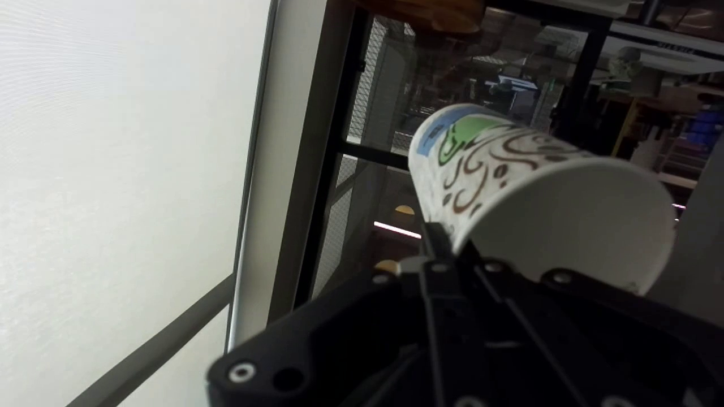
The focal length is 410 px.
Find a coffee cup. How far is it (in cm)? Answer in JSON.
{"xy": [480, 161], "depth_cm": 15.8}
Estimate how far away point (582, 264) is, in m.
0.190
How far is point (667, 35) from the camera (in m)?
1.534
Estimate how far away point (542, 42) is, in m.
1.173
